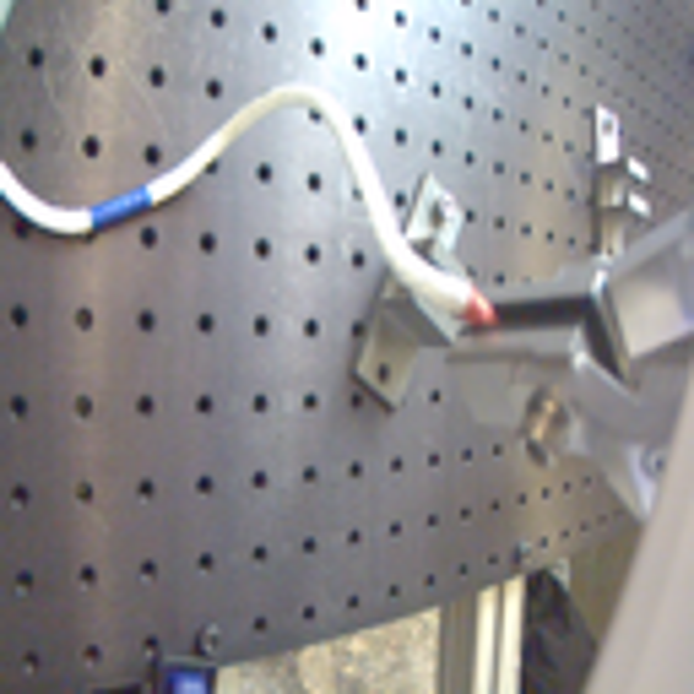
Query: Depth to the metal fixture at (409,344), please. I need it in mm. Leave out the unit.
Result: 283
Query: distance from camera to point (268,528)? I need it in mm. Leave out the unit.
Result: 245
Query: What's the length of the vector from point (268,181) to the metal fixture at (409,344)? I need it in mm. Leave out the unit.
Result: 92
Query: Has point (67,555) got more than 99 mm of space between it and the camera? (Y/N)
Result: Y
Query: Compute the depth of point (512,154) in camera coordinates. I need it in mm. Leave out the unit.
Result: 332
